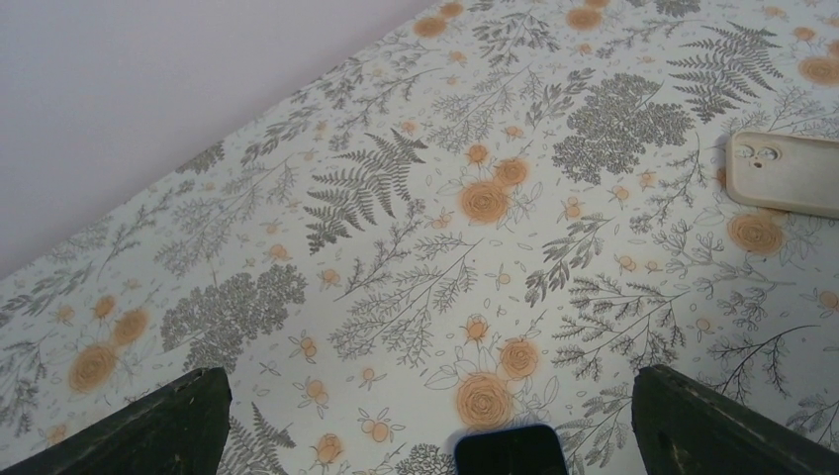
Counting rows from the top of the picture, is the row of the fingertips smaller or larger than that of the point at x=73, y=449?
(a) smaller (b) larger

a

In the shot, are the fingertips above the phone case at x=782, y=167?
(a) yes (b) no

b

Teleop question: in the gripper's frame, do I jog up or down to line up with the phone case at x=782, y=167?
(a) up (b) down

b

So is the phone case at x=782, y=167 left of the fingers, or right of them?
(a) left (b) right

b

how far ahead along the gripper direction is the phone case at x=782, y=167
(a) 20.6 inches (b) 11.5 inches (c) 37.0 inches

b

